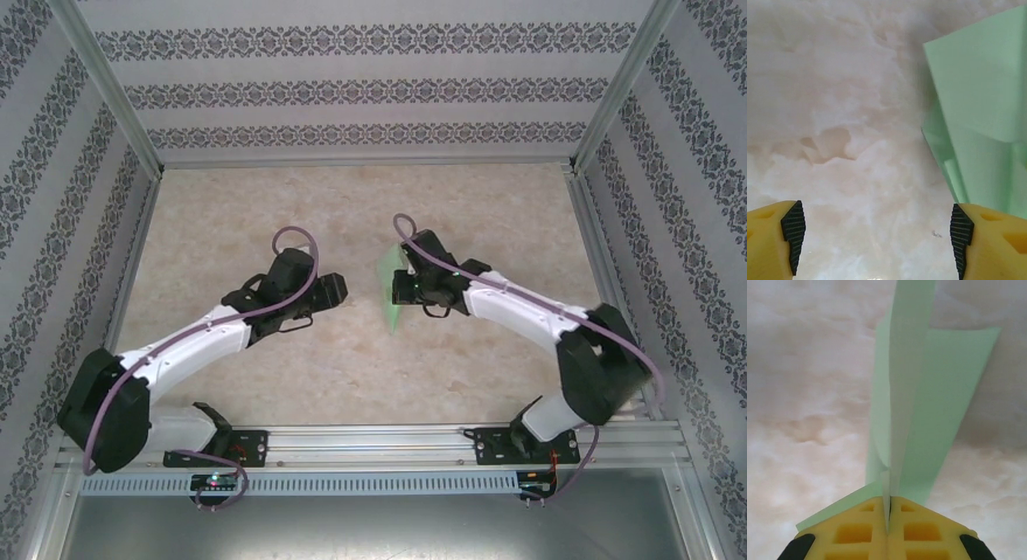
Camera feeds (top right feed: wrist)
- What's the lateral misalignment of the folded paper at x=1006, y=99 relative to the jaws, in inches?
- I'd say 3.8 in right.
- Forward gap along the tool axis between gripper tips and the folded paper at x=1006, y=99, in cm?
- 12.3 cm in the pointing direction.
